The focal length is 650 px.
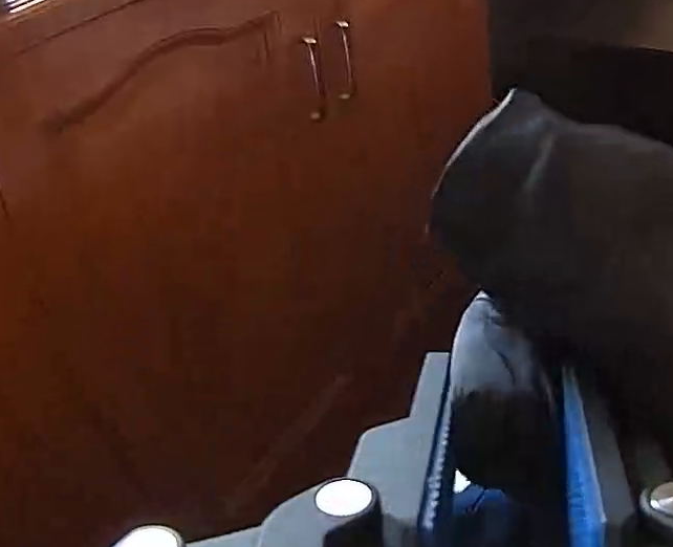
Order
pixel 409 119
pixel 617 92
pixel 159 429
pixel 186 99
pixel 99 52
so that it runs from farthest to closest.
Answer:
pixel 617 92 > pixel 409 119 > pixel 159 429 > pixel 186 99 > pixel 99 52

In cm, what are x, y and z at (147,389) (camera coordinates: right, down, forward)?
(-20.1, 12.0, 64.5)

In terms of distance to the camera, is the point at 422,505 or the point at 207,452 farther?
the point at 207,452

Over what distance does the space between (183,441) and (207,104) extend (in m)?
0.36

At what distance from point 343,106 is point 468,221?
67.8 cm

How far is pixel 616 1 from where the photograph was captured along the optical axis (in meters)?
1.22

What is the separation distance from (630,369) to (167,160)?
0.55 metres

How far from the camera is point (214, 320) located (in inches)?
27.36

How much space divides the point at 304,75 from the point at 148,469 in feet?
1.52

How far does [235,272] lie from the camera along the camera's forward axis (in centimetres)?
70.3

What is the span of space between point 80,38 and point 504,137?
0.48m

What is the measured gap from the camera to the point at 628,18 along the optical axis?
114.0 centimetres

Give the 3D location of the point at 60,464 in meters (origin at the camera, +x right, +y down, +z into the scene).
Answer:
(-0.281, 0.187, 0.577)

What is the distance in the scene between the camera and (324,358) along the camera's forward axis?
0.87 meters

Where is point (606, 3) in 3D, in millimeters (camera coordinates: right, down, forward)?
(566, -588, 1220)

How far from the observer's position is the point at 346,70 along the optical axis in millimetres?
741

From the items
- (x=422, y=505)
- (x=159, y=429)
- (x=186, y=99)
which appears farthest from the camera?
(x=159, y=429)

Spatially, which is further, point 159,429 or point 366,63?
point 366,63

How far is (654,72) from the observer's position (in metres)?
1.05

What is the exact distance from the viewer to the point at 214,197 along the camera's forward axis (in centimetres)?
65.1

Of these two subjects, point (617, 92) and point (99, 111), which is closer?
point (99, 111)

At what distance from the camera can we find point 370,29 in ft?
2.46

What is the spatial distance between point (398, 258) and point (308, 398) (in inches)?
9.62
